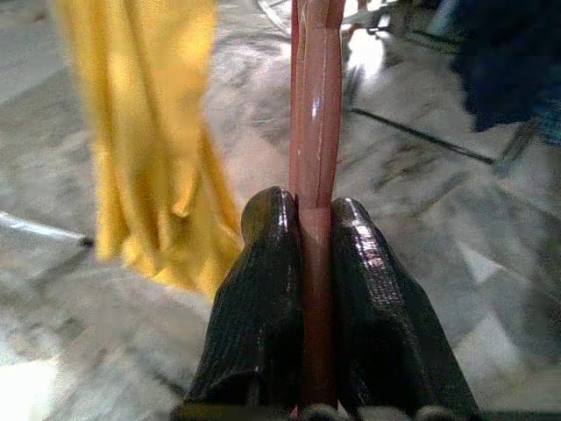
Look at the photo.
I'd like the distance from the camera to pixel (x=371, y=252). Report lengths in mm. A rough figure will do. Reply in plain English.
Its depth is about 69 millimetres.

How much depth separates pixel (x=358, y=231) from pixel (x=49, y=285) in mm? A rough figure will do. Reply in plain English.
Pixel (x=49, y=285) is 775 millimetres farther back.

Order pixel (x=24, y=249) and pixel (x=29, y=346) by distance to the camera: which is closest? Reply in plain English.
Pixel (x=29, y=346) is the nearer one.

How far back from the lens is pixel (x=390, y=287) in mm? A rough figure will do. Reply in plain English.
Pixel (x=390, y=287) sits about 63 millimetres away.

